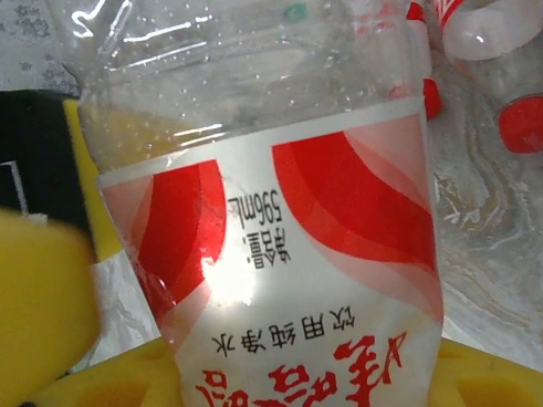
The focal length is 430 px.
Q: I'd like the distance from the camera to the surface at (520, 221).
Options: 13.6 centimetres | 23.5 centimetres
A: 23.5 centimetres
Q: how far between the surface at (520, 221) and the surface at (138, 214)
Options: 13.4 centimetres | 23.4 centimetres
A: 23.4 centimetres
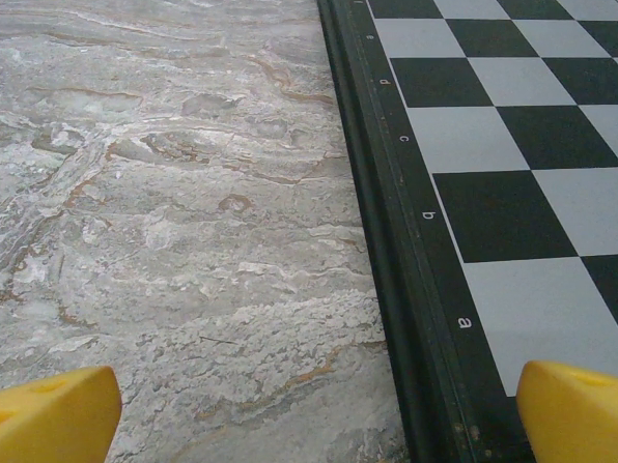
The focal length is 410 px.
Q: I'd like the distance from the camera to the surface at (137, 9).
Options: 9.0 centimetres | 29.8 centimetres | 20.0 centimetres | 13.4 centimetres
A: 29.8 centimetres
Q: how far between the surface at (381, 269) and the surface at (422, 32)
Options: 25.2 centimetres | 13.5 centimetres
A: 13.5 centimetres
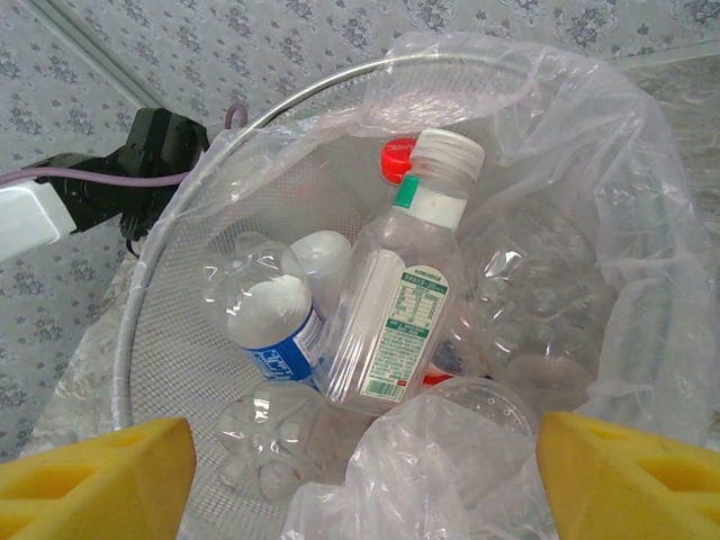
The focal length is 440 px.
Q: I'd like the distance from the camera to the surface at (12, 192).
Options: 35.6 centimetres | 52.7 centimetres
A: 35.6 centimetres
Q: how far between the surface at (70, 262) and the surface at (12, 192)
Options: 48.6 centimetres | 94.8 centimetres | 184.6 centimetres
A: 48.6 centimetres
